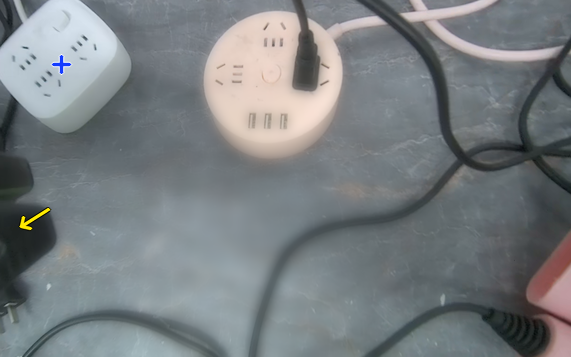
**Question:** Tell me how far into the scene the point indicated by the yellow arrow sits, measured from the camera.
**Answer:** Approx. 8.9 cm.

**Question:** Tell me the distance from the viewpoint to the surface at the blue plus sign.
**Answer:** Approx. 25.9 cm.

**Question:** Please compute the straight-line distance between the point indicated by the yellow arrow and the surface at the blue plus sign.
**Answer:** Approx. 22.8 cm.

